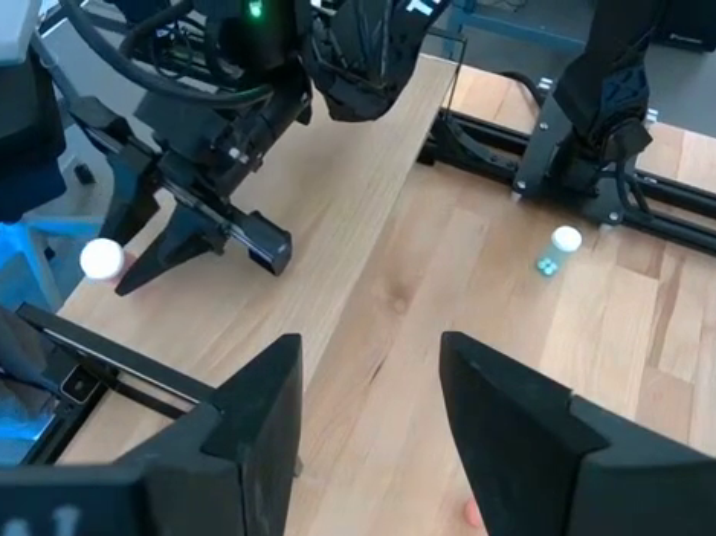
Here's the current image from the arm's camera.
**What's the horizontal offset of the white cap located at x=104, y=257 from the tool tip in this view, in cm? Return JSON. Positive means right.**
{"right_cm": -15.5}

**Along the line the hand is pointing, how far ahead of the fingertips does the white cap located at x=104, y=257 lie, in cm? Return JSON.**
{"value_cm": 20.1}

